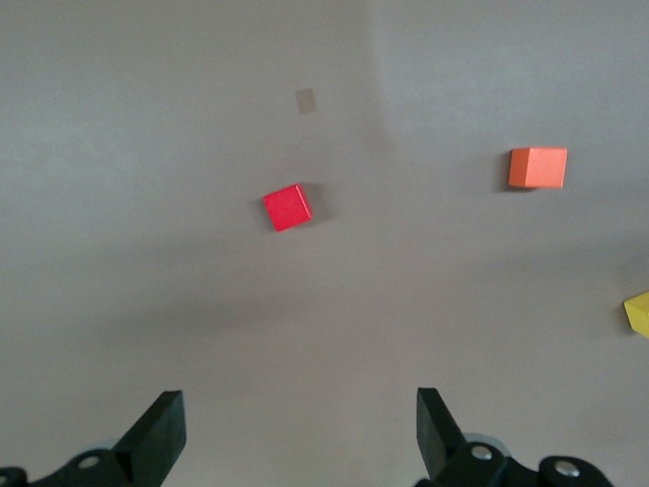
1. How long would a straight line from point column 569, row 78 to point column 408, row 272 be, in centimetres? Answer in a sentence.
Taking depth into account, point column 569, row 78 and point column 408, row 272 are 33.0 cm apart.
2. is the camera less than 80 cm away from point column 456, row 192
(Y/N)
Y.
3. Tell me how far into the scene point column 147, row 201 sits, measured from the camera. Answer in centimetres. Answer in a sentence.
From the lens, point column 147, row 201 is about 53.6 cm away.
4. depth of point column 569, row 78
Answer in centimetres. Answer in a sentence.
The estimated depth of point column 569, row 78 from the camera is 51.0 cm.
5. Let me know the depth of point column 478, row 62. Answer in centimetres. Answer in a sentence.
The distance between the camera and point column 478, row 62 comes out to 50.4 cm.
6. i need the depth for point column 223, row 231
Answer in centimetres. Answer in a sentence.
Point column 223, row 231 has a depth from the camera of 54.7 cm.
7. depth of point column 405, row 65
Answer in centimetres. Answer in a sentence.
The camera sees point column 405, row 65 at a depth of 50.3 cm.
